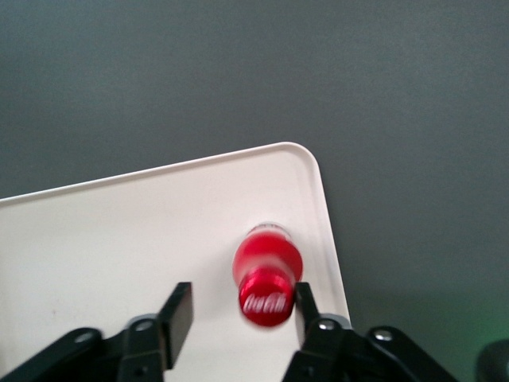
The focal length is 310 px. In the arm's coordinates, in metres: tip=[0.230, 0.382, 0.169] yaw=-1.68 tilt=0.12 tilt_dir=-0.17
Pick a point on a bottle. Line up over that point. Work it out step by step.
Bottle: at (268, 278)
Where the gripper would land: (238, 296)
Error right in the image ≈ 0.016 m
Error up in the image ≈ 0.012 m
Image right, in the arm's axes = (cos(yaw), sin(yaw)) = (cos(-1.68), sin(-1.68)) = (-0.109, -0.994)
Image up, in the arm's axes = (-sin(yaw), cos(yaw)) = (0.994, -0.109)
Move = error right × image right + error up × image up = 0.016 × (-0.109, -0.994) + 0.012 × (0.994, -0.109) = (0.010, -0.017) m
Target = tip + move = (0.230, 0.382) + (0.010, -0.017) = (0.240, 0.365) m
Distance to move = √(0.010² + (-0.017)²) = 0.01972 m
Lined up to begin with (within 0.02 m)? 0.01972 < 0.02, so yes
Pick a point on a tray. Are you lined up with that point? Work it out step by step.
Tray: at (120, 239)
Where the gripper would land: (238, 296)
Error right in the image ≈ -0.137 m
Error up in the image ≈ 0.003 m
Image right, in the arm's axes = (cos(yaw), sin(yaw)) = (cos(-1.68), sin(-1.68)) = (-0.109, -0.994)
Image up, in the arm's axes = (-sin(yaw), cos(yaw)) = (0.994, -0.109)
Move = error right × image right + error up × image up = -0.137 × (-0.109, -0.994) + 0.003 × (0.994, -0.109) = (0.018, 0.136) m
Target = tip + move = (0.230, 0.382) + (0.018, 0.136) = (0.248, 0.518) m
Distance to move = √(0.018² + 0.136²) = 0.137 m
Lined up (within 0.02 m)? 0.137 ≥ 0.02, so no
